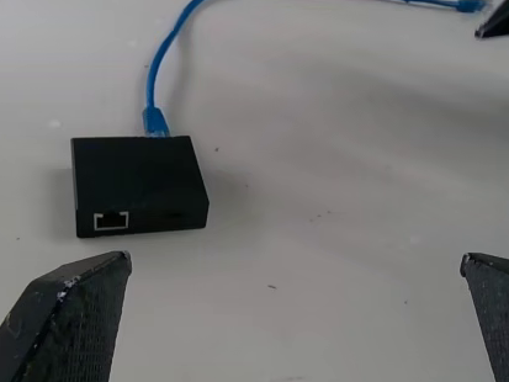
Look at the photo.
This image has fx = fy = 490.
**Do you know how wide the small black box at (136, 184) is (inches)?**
2.1

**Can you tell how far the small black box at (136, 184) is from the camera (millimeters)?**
203

